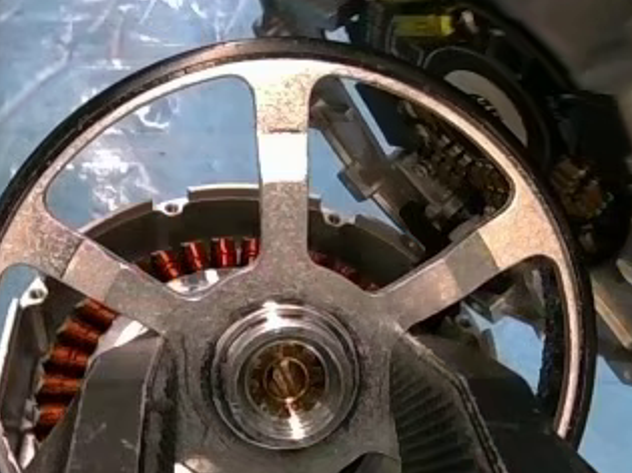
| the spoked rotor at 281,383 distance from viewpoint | 96 mm |
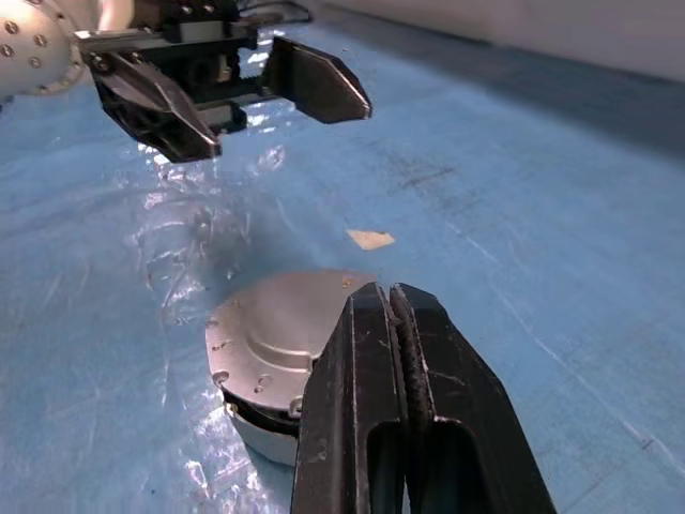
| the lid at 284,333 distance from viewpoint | 188 mm |
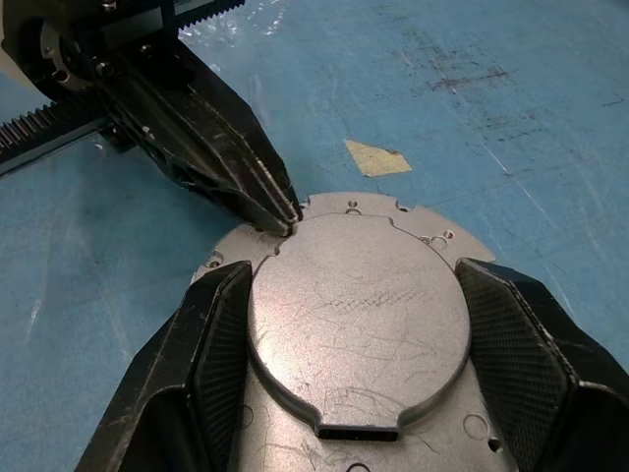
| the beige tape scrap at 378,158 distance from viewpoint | 195 mm |
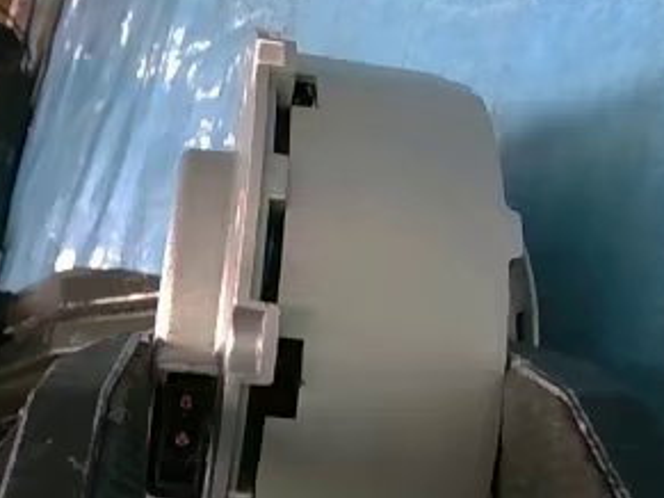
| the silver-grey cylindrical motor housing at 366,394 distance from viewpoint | 99 mm |
